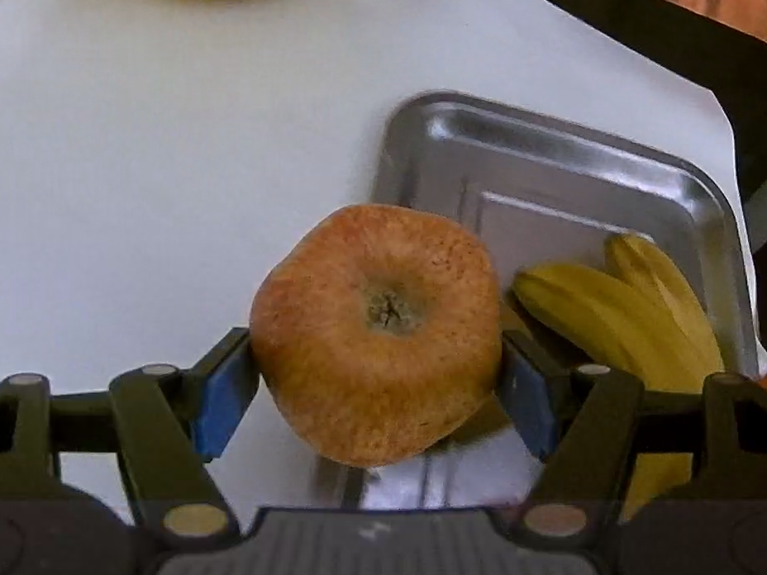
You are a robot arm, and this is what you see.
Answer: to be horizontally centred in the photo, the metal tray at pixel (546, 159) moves left.
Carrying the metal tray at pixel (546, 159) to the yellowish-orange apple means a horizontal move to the left in the frame.
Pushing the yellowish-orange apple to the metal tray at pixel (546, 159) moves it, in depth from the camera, farther
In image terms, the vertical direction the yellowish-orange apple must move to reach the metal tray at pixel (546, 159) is up.
